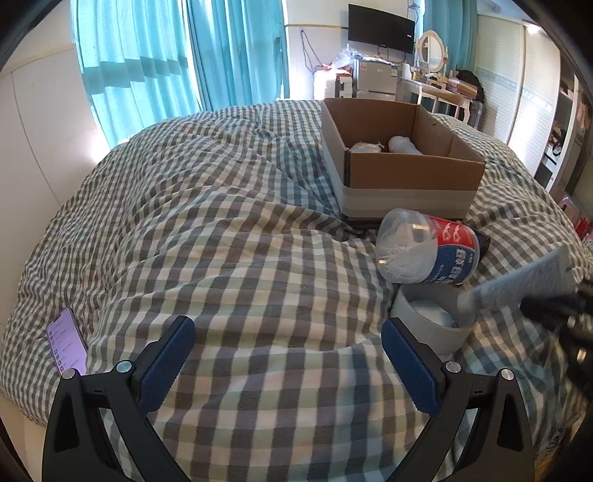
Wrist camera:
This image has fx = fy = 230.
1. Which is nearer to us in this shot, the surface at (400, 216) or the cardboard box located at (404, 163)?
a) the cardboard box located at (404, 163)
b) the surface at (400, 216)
b
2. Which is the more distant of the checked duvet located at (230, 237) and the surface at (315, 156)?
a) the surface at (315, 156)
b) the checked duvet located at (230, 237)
a
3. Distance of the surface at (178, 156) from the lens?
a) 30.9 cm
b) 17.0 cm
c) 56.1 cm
a
